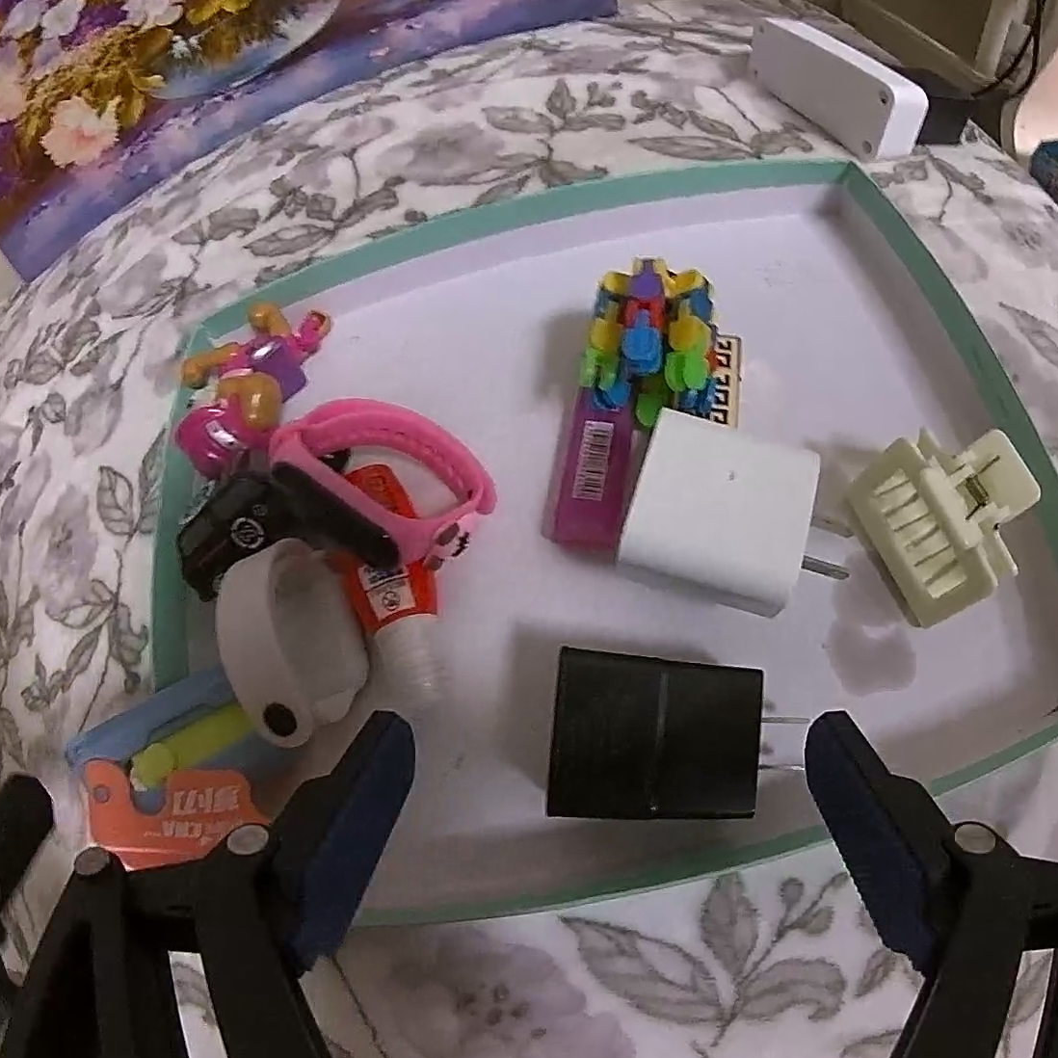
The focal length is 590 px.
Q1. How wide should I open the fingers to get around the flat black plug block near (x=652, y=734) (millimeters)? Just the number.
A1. 50

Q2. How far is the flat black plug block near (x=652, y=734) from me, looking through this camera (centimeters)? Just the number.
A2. 13.5

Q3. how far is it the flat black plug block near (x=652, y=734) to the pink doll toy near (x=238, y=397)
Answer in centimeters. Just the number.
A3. 17.4

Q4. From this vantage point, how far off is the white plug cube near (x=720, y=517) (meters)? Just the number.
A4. 0.134

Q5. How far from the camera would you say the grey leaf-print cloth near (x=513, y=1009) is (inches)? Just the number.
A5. 5.5

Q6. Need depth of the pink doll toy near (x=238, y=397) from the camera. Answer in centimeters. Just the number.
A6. 17.2

